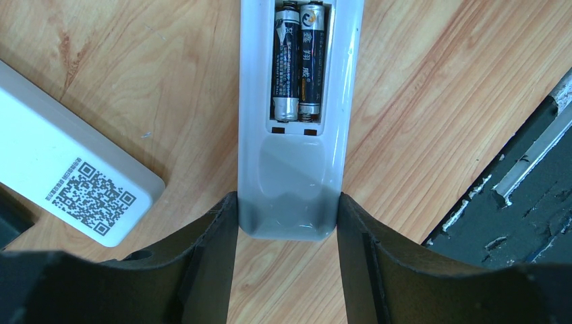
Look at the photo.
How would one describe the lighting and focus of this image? Evenly lit and mostly in focus
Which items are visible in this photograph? White remote-like device, two batteries, white object with QR code, dark worn object, wood-grain surface, gripper fingers
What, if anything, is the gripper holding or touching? The gripper's fingers are at the lower end of a white device with an open battery compartment.
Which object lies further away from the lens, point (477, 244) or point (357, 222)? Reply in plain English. Of point (477, 244) and point (357, 222), the more distant from the viewpoint is point (477, 244).
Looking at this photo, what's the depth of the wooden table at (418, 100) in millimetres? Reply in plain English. Relative to the camera, the wooden table at (418, 100) sits at a depth of 146 mm.
